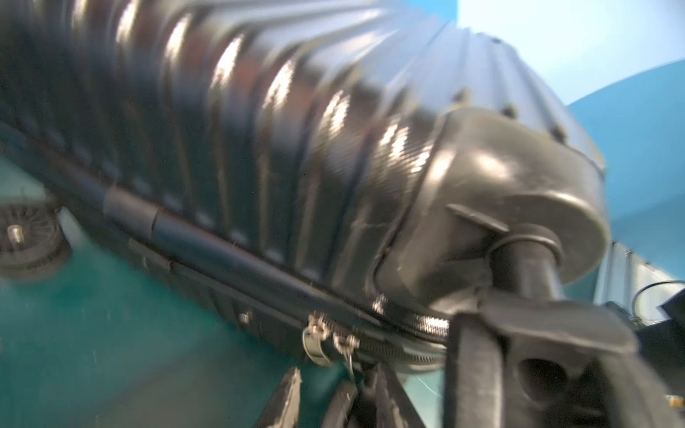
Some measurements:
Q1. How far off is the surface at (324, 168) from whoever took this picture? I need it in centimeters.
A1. 8.0 centimeters

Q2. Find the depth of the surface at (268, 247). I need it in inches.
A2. 4.4 inches

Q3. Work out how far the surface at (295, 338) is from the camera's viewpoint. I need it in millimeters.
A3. 155 millimeters

